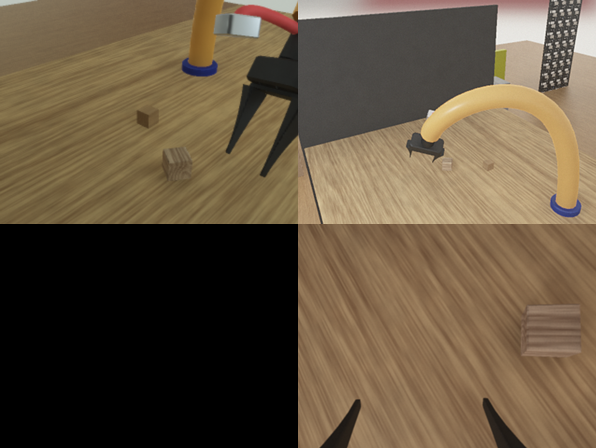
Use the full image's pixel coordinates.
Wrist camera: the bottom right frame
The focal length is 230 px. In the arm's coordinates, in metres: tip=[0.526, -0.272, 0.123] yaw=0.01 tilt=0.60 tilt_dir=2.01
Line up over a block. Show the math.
Block: at (551, 330)
Spot straight below the gripper: (443, 396)
Offset right in the picture: about 0.087 m
Offset up in the picture: about 0.049 m
Picture right, in the arm's axes = (cos(yaw), sin(yaw)) = (cos(0.01), sin(0.01)) = (1.000, 0.010)
Picture up, in the arm's axes = (-sin(yaw), cos(yaw)) = (-0.010, 1.000)
Move = offset right * picture right + offset up * picture up = 0.087 * (1.000, 0.010) + 0.049 * (-0.010, 1.000) = (0.087, 0.050) m
Target = tip + move = (0.526, -0.272) + (0.087, 0.050) = (0.613, -0.222) m
Length of the move = sqrt(0.087^2 + 0.050^2) = 0.100 m
Lined up already (within 0.02 m)? 0.100 >= 0.02, so no
